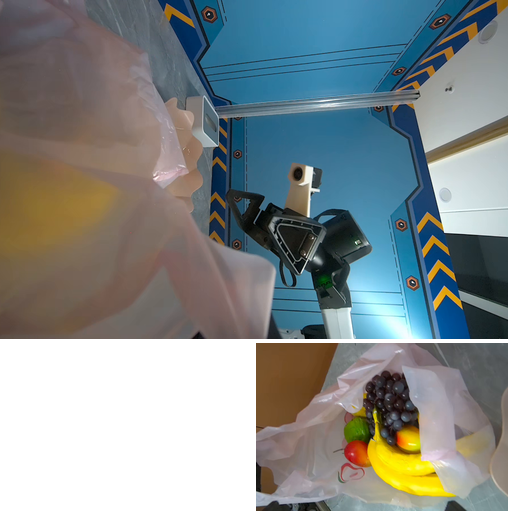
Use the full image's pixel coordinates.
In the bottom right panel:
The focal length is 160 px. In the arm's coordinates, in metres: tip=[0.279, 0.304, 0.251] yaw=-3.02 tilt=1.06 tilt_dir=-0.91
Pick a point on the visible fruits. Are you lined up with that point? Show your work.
Visible fruits: pixel (389, 402)
Where the gripper would land if lowered vertically: (462, 493)
Error right in the picture: about -0.060 m
Error up in the picture: about 0.134 m
Picture right, in the arm's axes = (cos(yaw), sin(yaw)) = (cos(-3.02), sin(-3.02)) = (-0.993, -0.121)
Picture up, in the arm's axes = (-sin(yaw), cos(yaw)) = (0.121, -0.993)
Move = error right * picture right + error up * picture up = -0.060 * (-0.993, -0.121) + 0.134 * (0.121, -0.993) = (0.076, -0.126) m
Goal = tip + move = (0.279, 0.304) + (0.076, -0.126) = (0.355, 0.178) m
Distance to move = sqrt(0.076^2 + (-0.126)^2) = 0.147 m
Lined up (within 0.02 m)? 0.147 >= 0.02, so no
